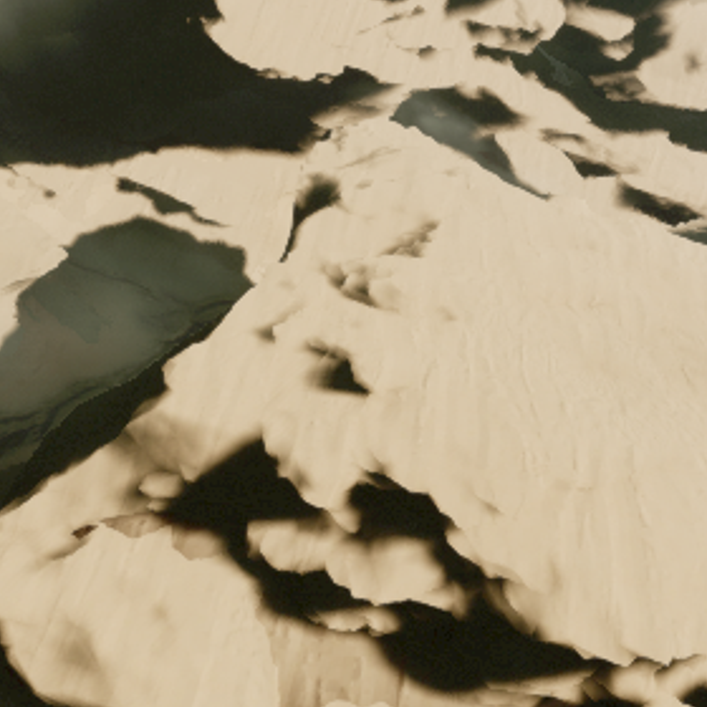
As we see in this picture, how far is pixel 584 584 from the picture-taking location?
78.9ft

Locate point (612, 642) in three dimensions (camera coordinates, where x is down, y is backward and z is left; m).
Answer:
(7.69, -23.38, -7.16)

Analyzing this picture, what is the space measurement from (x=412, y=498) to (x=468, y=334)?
687 centimetres

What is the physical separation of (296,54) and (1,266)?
2446cm

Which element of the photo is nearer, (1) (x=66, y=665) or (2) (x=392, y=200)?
(1) (x=66, y=665)

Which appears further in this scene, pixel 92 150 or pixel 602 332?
pixel 92 150

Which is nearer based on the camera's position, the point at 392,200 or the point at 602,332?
the point at 602,332

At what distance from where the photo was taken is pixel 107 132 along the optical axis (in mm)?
61007

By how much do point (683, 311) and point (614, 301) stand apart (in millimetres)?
3610

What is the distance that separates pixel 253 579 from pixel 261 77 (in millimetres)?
36958

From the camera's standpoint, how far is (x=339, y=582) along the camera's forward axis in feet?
84.2

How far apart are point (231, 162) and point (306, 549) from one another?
1894 inches

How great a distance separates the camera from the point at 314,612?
2640cm

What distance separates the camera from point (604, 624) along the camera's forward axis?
23623 millimetres

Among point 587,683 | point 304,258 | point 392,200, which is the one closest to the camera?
point 587,683

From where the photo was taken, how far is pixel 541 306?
1291 inches

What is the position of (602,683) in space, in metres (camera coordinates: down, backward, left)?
(9.05, -24.31, -7.10)

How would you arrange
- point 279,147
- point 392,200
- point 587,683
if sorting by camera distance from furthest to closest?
point 279,147 > point 392,200 > point 587,683

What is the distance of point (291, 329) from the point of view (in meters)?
30.5

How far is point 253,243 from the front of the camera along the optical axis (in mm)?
65342

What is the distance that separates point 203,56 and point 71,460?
32.3 meters

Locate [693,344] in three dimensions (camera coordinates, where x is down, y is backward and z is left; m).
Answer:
(-0.52, -33.00, -14.06)

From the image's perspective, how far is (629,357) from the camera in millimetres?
31285
